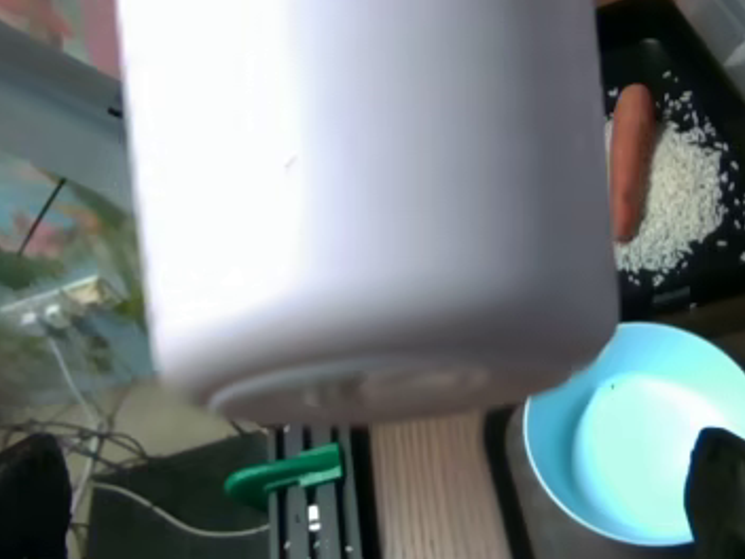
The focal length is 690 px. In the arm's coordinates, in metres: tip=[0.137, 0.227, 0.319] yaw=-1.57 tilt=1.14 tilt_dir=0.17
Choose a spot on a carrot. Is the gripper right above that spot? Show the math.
Carrot: at (631, 159)
Where the gripper would land: below the picture
Gap right in the picture: about 0.091 m
Gap up in the picture: about 0.319 m
Picture right, in the arm's axes = (cos(yaw), sin(yaw)) = (cos(-1.57), sin(-1.57)) = (0.001, -1.000)
Picture up, in the arm's axes = (-sin(yaw), cos(yaw)) = (1.000, 0.001)
Move = gap right * picture right + gap up * picture up = 0.091 * (0.001, -1.000) + 0.319 * (1.000, 0.001) = (0.319, -0.091) m
New position = tip + move = (0.137, 0.227) + (0.319, -0.091) = (0.456, 0.136) m
Distance to move = sqrt(0.319^2 + (-0.091)^2) = 0.332 m
Lined up (within 0.02 m)? 0.332 >= 0.02, so no
